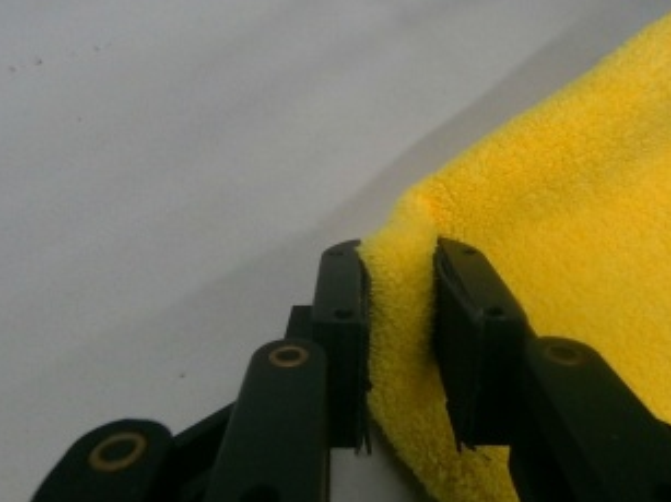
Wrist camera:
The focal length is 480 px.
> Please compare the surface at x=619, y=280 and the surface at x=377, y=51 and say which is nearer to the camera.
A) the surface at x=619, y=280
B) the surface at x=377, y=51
A)
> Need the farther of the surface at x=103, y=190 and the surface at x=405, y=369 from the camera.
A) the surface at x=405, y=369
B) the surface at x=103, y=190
B)
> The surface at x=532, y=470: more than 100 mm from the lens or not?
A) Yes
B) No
B)
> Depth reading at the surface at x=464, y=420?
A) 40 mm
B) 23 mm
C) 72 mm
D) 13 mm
C)
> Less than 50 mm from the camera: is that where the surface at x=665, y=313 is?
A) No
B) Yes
A)
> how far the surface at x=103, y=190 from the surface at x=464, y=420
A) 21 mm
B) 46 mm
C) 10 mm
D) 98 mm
D)
